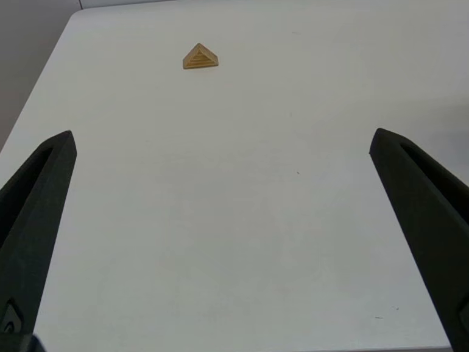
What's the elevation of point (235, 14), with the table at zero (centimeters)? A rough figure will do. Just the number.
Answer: 0
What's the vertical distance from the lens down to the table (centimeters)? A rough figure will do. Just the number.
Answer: 29
